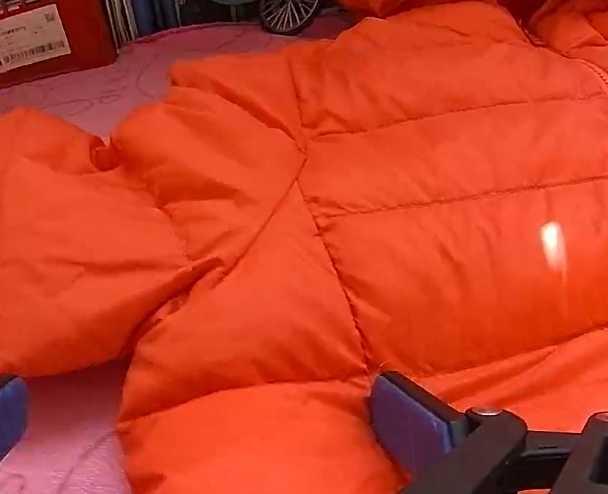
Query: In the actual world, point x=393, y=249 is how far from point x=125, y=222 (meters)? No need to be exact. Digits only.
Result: 0.09
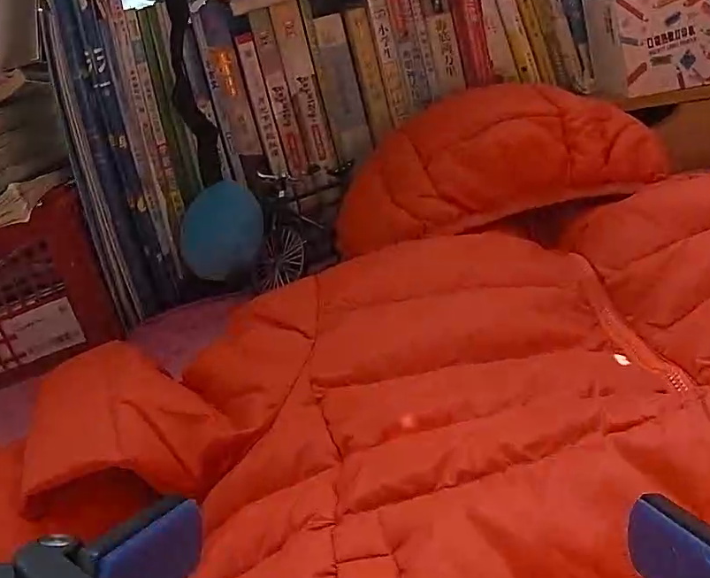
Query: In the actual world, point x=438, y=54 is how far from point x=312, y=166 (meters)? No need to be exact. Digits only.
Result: 0.14
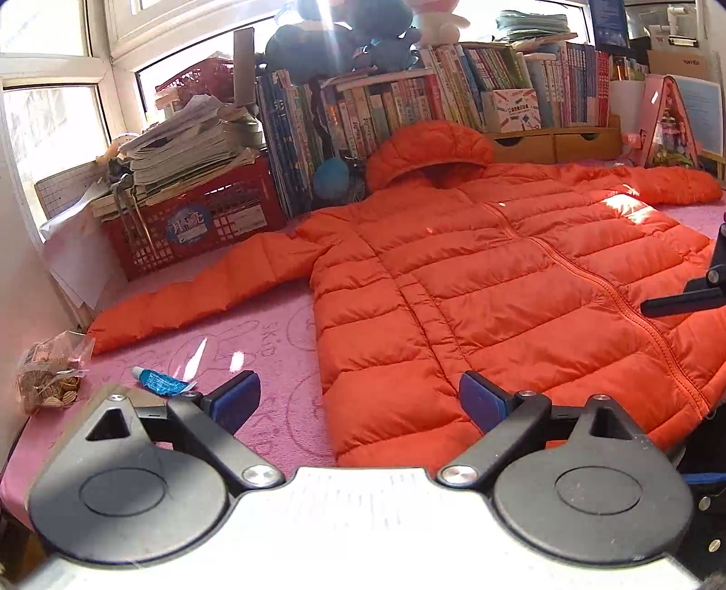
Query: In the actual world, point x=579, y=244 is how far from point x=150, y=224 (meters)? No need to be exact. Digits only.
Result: 0.69
